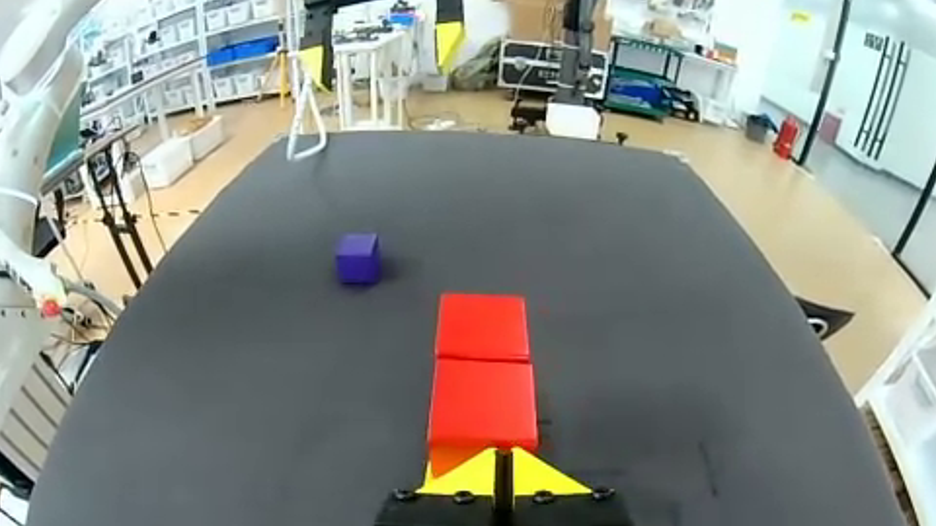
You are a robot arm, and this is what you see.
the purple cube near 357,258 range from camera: 30.7 centimetres.
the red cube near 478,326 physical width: 3.0 centimetres.
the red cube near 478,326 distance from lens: 13.9 centimetres.
